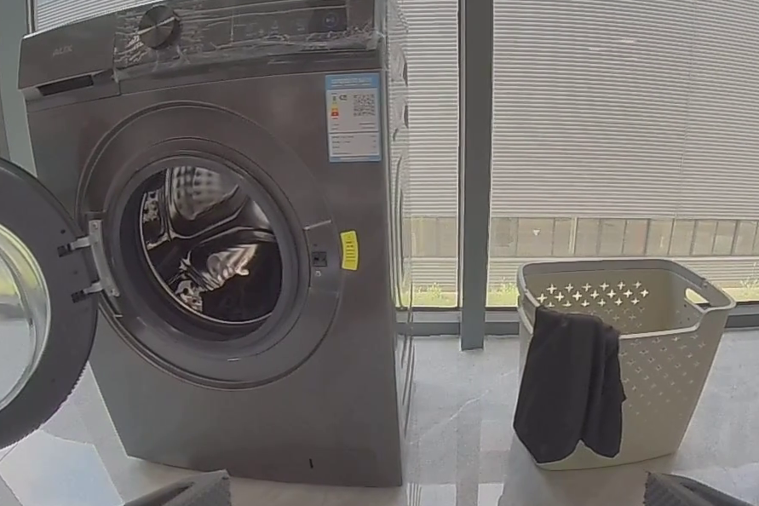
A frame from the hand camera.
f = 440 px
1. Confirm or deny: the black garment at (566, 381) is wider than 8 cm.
Yep.
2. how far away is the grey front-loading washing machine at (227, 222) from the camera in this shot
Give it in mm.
I'd estimate 691 mm.
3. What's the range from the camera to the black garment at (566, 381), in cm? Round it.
Roughly 66 cm.
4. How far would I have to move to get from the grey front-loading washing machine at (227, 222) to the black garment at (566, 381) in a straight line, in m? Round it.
They're about 0.60 m apart.
